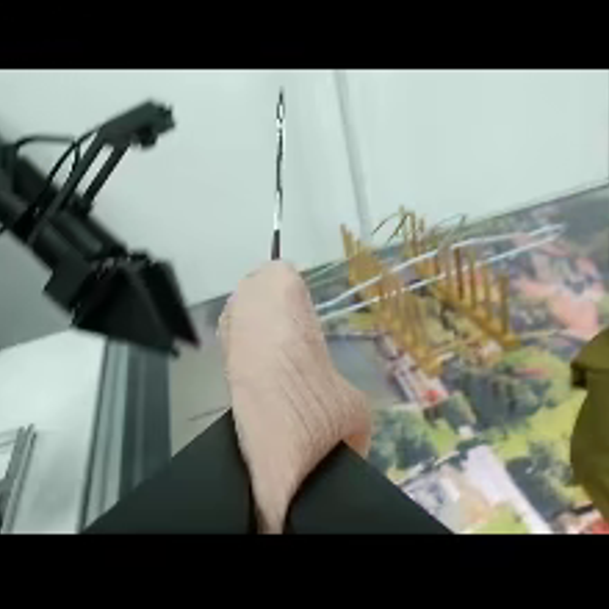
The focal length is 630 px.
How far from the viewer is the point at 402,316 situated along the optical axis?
94.8 cm

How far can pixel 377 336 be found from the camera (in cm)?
94.8

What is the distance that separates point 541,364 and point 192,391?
0.476 m

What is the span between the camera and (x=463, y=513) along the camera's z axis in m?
0.610

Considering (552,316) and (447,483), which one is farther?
(552,316)

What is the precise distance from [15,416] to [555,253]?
35.64 inches

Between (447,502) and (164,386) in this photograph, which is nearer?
(447,502)

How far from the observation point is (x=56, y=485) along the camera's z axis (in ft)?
2.560

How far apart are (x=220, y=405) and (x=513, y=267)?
0.533 m

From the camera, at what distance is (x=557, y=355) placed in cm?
81.1

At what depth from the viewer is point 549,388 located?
2.480ft

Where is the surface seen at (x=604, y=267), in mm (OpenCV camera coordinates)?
(451, -55, 996)

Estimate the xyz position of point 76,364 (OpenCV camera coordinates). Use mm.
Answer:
(-399, 104, 1083)

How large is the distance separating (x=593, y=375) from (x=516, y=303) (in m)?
0.316

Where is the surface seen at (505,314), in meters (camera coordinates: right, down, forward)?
(0.264, 0.013, 0.856)

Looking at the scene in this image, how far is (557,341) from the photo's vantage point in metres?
0.839

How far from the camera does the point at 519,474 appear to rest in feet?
2.103

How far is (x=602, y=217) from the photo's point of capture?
3.813ft

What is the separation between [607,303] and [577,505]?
399mm

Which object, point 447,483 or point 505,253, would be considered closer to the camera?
point 447,483

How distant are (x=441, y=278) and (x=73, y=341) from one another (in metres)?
0.675
